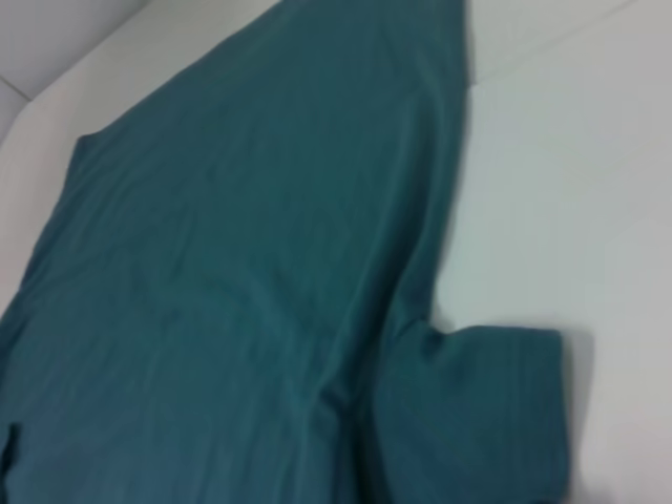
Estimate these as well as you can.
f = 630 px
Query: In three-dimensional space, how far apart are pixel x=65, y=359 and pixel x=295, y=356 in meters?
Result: 0.266 m
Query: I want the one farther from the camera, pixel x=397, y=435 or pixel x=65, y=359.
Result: Pixel x=65, y=359
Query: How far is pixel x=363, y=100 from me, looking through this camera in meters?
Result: 0.457 m
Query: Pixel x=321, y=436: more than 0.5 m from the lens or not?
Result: No
